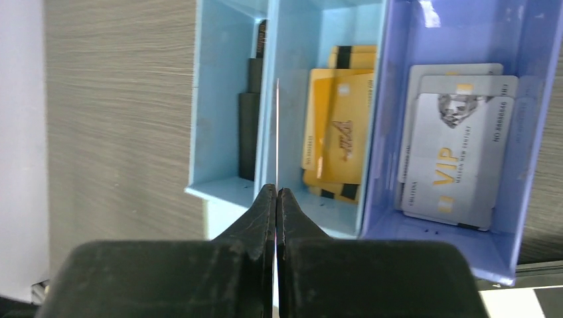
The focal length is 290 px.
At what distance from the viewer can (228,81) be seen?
26.1cm

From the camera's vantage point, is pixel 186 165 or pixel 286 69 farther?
pixel 186 165

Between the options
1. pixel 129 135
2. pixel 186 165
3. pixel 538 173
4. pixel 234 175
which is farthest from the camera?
pixel 129 135

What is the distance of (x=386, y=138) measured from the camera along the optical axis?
18.4 cm

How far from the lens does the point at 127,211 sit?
1.401ft

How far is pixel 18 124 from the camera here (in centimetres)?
55.9

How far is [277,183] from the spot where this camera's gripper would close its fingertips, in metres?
0.072

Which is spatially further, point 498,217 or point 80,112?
point 80,112

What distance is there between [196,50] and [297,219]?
188 mm

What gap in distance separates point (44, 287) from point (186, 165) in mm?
589

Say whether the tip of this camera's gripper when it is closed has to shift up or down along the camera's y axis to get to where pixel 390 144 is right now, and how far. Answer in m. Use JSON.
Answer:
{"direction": "up", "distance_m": 0.028}

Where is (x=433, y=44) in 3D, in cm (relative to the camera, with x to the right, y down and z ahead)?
(10.6, -8.2, 20.1)

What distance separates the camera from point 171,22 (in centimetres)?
34.3

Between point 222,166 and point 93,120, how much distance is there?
31.3 cm

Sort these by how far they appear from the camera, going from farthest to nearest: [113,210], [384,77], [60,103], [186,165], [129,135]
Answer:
[60,103]
[113,210]
[129,135]
[186,165]
[384,77]

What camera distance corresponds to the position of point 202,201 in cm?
34.3

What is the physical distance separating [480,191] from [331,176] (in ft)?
0.342

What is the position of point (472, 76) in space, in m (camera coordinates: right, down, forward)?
(0.122, -0.054, 0.183)

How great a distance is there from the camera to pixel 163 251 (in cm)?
3.4

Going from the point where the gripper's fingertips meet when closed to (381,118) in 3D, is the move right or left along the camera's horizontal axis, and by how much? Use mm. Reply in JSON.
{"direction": "right", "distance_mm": 59}

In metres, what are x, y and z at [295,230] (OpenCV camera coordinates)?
(0.004, 0.021, 0.087)

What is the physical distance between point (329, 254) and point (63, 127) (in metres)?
0.619

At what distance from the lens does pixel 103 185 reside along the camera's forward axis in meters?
0.455

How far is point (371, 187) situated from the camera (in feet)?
0.555

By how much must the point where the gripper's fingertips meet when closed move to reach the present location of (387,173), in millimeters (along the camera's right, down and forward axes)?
(76, -8, 50)

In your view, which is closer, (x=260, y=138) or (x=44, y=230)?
(x=260, y=138)

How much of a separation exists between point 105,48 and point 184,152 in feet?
0.716
